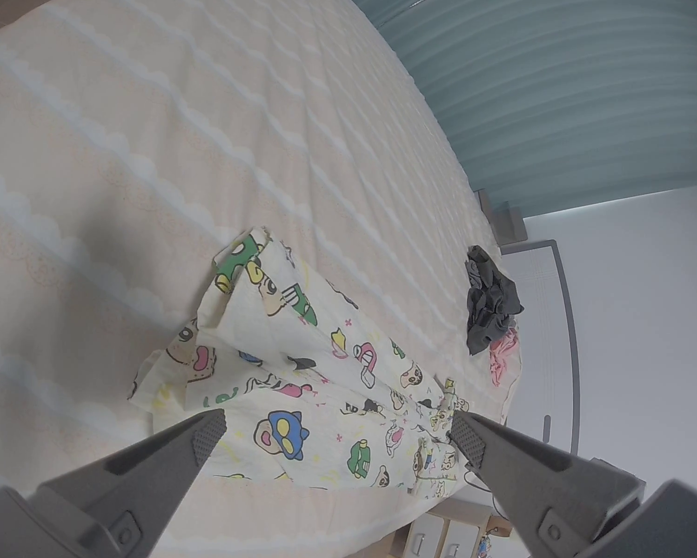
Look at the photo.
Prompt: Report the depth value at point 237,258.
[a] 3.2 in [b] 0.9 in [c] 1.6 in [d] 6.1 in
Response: d

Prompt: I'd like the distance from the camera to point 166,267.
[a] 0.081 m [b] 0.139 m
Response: b

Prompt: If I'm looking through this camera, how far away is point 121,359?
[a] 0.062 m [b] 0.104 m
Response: b

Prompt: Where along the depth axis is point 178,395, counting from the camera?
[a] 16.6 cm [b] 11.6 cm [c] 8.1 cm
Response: b

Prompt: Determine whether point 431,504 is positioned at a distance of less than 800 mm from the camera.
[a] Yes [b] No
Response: a

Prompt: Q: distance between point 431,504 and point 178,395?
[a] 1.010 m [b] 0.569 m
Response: b

